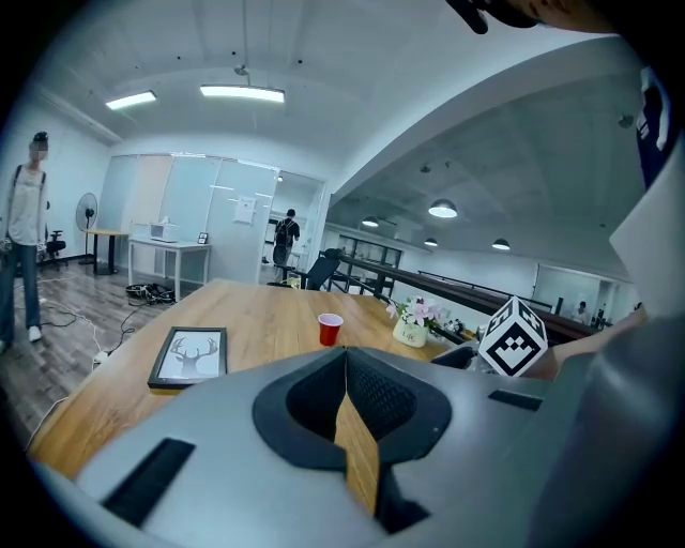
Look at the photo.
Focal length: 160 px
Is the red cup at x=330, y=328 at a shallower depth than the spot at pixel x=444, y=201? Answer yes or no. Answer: Yes
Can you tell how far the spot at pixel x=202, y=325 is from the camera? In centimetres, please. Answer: 37.0
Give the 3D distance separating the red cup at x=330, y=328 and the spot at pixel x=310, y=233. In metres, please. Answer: 3.101
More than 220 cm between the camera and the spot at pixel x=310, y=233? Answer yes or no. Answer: Yes
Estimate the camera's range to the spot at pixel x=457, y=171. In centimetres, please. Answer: 263.1
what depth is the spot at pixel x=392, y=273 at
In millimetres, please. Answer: 1146
